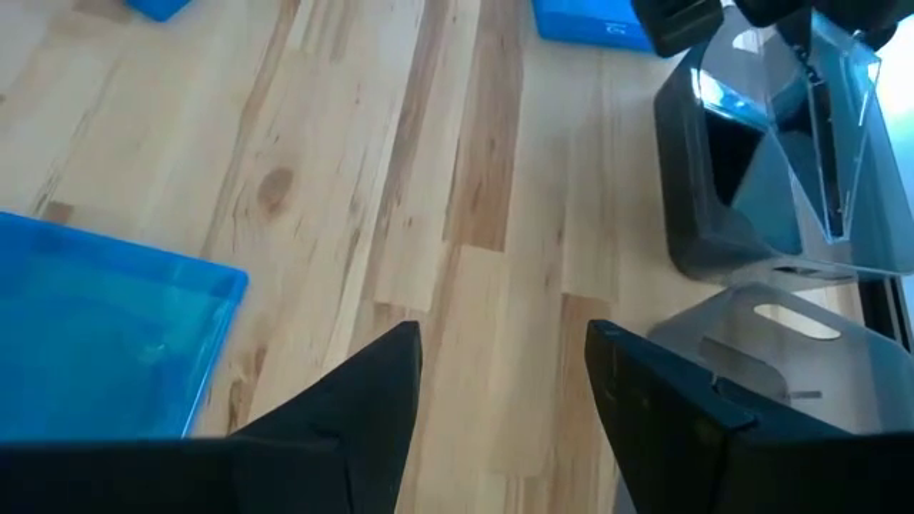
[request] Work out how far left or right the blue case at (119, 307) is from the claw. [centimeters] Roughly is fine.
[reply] 19 cm left.
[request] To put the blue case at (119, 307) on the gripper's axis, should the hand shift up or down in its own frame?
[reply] Down.
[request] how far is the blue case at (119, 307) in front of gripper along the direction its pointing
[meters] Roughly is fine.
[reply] Approx. 0.12 m.
